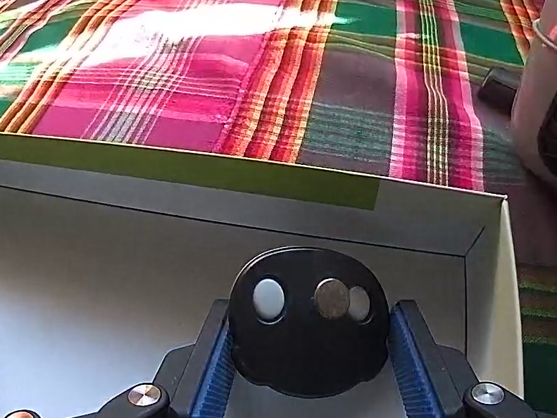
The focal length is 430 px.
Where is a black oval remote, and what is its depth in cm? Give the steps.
Pixel: (307, 314)
Opposite edges: (308, 248), (308, 397)
Span in the image = 397 − 248 = 149 px
True span ≈ 4.1 cm
Depth = focal length × true span / span in the image = 430 × 4.1 / 149 = 11.8 cm
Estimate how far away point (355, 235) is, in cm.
13.9
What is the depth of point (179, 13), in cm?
23.2
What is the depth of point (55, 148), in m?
0.129
